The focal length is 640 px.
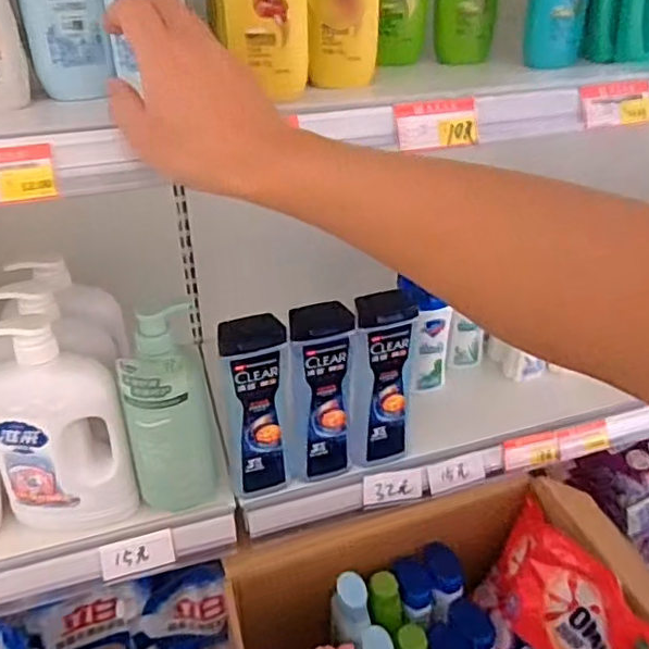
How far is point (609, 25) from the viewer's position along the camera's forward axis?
56.4cm

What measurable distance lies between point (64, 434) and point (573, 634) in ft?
1.77

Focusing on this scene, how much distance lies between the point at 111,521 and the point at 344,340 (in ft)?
1.02

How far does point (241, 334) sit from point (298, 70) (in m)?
0.25

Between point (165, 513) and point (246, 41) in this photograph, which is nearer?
point (246, 41)

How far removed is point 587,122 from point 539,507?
44.8cm

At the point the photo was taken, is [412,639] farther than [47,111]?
Yes

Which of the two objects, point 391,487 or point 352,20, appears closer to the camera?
point 352,20

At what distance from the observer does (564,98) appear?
53.0cm

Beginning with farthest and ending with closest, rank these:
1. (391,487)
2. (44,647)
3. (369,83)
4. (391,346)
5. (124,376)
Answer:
(44,647)
(391,487)
(391,346)
(124,376)
(369,83)

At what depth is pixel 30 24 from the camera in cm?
45.2

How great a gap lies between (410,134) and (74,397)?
382mm

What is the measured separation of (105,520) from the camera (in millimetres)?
684

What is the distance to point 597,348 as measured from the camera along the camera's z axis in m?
0.29

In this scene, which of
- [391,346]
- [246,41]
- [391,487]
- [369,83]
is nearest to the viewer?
[246,41]

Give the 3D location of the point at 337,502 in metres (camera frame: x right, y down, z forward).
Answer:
(0.015, 0.192, 0.716)

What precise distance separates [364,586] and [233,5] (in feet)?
1.89

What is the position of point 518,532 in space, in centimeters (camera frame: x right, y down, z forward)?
(22.6, 24.0, 76.9)

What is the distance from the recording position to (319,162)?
0.33 meters

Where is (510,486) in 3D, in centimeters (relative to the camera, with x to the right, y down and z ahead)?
(21.8, 18.7, 76.6)

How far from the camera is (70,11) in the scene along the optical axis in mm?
450

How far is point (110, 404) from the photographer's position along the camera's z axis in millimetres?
615

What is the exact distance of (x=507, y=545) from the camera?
775 millimetres
